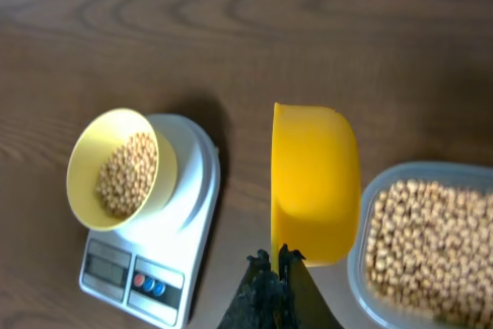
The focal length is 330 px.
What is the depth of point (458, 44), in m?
0.31
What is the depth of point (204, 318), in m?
0.34
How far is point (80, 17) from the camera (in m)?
0.52
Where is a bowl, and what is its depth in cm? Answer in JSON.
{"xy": [106, 134], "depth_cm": 34.8}
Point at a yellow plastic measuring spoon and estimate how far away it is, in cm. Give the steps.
Location: (315, 163)
Endpoints: (315, 107), (315, 265)
Size in the image = 265 − 107 = 158 px
Physical size ≈ 5.3 cm
Distance from the camera = focal length × physical size ÷ size in the image = 330 × 5.3 ÷ 158 = 11.1 cm
